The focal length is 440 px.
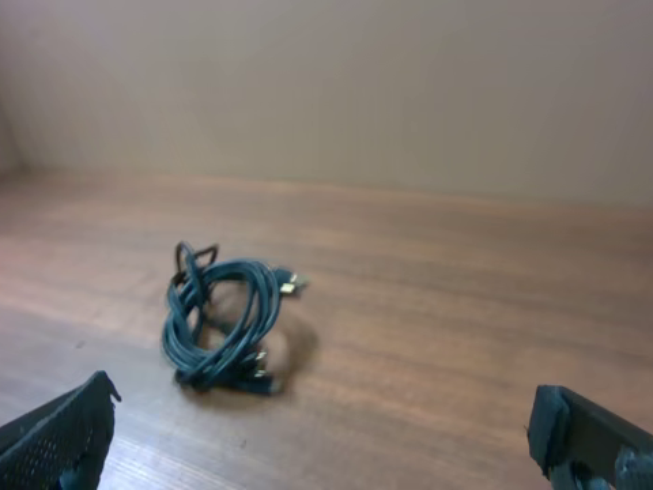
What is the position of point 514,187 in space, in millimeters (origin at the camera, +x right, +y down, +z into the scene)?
(246, -76, 573)

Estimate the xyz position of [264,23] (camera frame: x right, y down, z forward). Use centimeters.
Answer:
(-8.5, -30.3, 60.1)

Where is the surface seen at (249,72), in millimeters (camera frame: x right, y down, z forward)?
(-113, -253, 647)

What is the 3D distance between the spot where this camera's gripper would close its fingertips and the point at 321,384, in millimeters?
247

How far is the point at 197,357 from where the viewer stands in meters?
0.33

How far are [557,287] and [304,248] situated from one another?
0.27m

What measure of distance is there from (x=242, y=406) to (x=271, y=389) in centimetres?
2.4

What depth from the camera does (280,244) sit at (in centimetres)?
52.7

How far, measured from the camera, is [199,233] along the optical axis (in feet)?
1.88

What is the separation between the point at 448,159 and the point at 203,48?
39.7 centimetres

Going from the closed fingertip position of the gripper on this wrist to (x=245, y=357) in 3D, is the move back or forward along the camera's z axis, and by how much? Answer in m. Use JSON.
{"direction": "forward", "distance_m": 0.229}

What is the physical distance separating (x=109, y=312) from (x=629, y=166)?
59.6 centimetres

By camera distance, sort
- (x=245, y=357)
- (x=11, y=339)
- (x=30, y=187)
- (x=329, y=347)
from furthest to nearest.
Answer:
(x=30, y=187)
(x=11, y=339)
(x=329, y=347)
(x=245, y=357)

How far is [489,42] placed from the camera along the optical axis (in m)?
0.51

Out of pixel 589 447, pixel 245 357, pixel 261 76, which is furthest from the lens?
pixel 261 76

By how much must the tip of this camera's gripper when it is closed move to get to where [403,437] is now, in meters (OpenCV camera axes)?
(0.050, 0.090, 0.190)

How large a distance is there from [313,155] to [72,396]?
2.010 ft

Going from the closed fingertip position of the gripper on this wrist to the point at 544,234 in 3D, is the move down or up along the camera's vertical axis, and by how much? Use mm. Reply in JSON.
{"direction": "up", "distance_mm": 46}

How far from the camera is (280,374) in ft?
1.13

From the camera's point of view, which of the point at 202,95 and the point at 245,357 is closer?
the point at 245,357

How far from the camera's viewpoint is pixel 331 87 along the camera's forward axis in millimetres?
608

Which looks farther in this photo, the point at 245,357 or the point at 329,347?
the point at 329,347

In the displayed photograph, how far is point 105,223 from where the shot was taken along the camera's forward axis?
2.064ft

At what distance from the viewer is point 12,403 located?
0.34 m

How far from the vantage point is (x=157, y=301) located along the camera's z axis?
446 mm

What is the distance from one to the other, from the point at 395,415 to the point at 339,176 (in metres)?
0.43

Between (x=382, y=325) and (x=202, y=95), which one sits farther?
(x=202, y=95)
